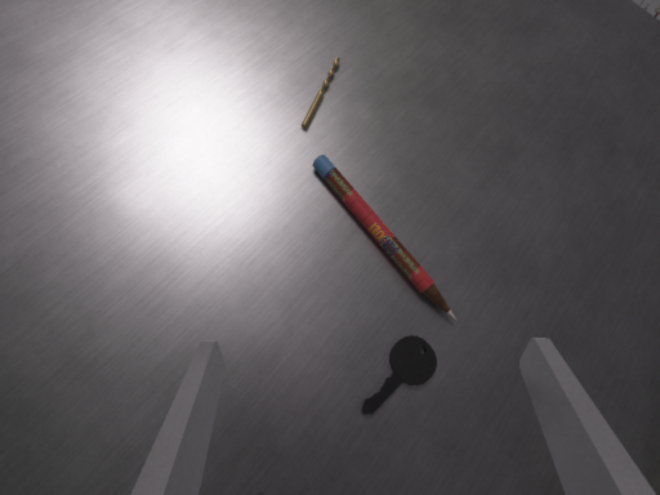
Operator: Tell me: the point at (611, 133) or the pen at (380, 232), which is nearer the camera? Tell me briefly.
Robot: The pen at (380, 232), I think.
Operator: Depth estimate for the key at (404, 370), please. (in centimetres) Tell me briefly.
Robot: Depth: 21 cm.
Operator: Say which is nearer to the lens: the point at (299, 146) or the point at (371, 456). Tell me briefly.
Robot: Should be the point at (371, 456).
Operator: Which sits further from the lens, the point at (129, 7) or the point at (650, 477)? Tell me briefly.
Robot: That would be the point at (129, 7).
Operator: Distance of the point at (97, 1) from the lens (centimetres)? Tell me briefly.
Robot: Somewhere near 26 cm.
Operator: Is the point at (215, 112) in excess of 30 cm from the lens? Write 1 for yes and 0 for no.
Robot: 0
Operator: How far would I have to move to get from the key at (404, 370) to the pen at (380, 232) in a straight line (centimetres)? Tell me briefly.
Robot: Looks like 8 cm.
